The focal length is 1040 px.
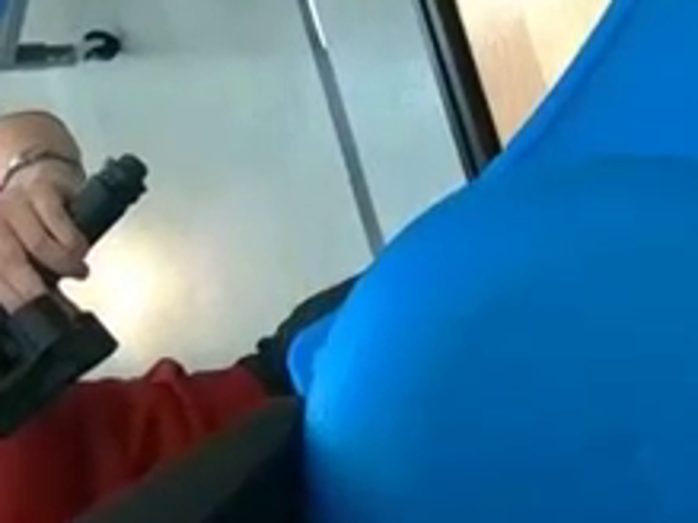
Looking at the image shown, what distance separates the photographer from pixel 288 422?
9.7cm

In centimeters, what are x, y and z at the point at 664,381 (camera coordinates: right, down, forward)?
(2.6, 1.0, 8.3)

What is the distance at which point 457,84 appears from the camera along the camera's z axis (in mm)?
485

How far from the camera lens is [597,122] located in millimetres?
119

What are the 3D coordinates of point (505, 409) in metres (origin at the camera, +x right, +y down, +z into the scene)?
(0.013, 0.012, 0.086)

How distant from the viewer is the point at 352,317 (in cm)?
9.4

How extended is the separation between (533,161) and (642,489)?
0.045 metres

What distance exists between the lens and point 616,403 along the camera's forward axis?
0.276 ft

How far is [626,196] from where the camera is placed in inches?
3.49

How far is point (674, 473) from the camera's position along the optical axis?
8.3 cm

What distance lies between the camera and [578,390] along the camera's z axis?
8.5cm

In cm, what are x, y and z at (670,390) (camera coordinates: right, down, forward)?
(2.7, 1.1, 8.3)

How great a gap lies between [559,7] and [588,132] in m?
0.313

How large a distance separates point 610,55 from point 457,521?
0.062 meters

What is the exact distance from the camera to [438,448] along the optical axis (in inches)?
3.40
